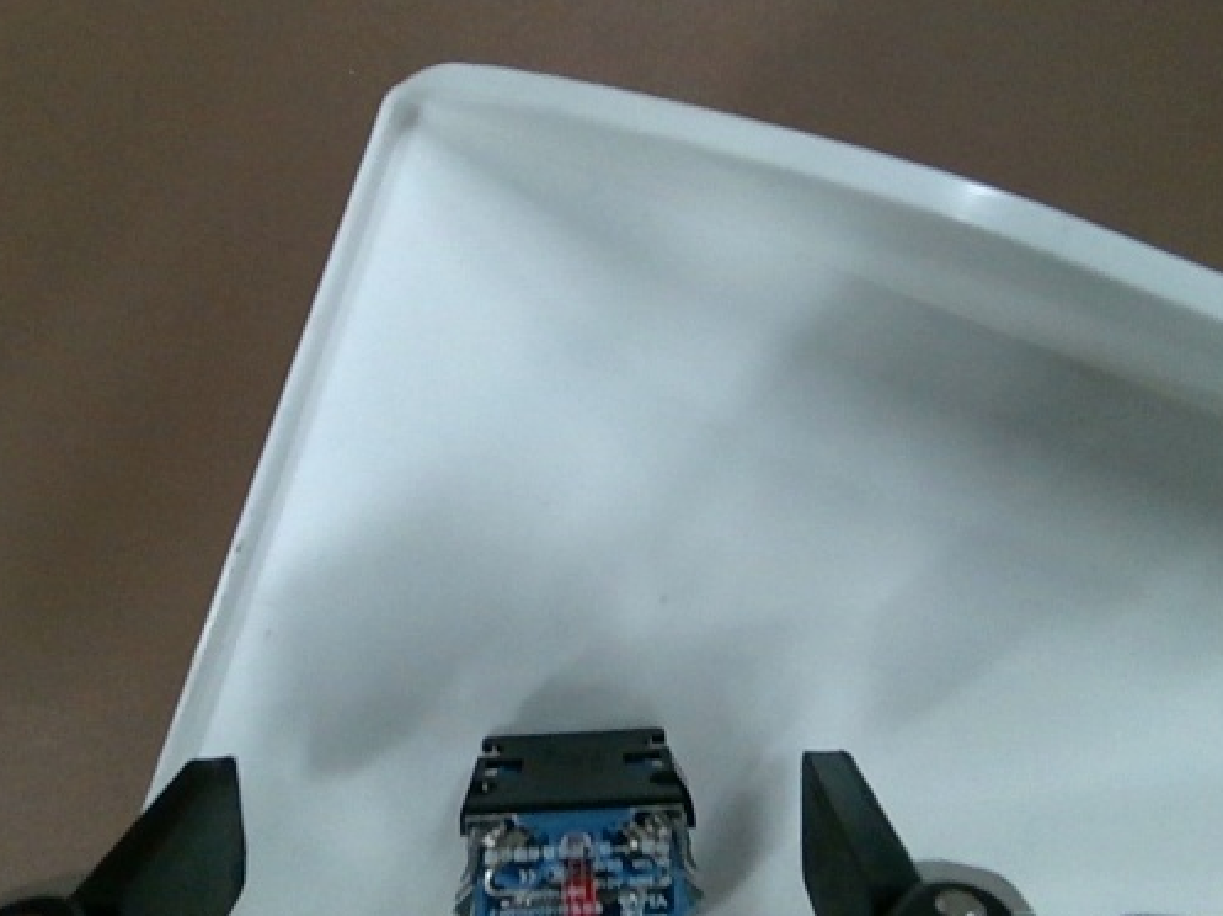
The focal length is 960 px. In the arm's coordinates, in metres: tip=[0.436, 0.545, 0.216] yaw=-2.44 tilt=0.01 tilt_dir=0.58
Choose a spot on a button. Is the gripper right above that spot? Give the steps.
Button: pixel (572, 865)
Going straight down, the gripper lands at: (521, 769)
Offset right in the picture ≈ 0.008 m
Offset up in the picture ≈ -0.009 m
Picture right, in the arm's axes = (cos(yaw), sin(yaw)) = (cos(-2.44), sin(-2.44)) = (-0.764, -0.645)
Picture up, in the arm's axes = (-sin(yaw), cos(yaw)) = (0.645, -0.764)
Move = offset right * picture right + offset up * picture up = 0.008 * (-0.764, -0.645) + (-0.009) * (0.645, -0.764) = (-0.012, 0.002) m
New position = tip + move = (0.436, 0.545) + (-0.012, 0.002) = (0.424, 0.547) m
Length of the move = sqrt((-0.012)^2 + 0.002^2) = 0.012 m
Lined up (within 0.02 m)? 0.012 < 0.02, so yes
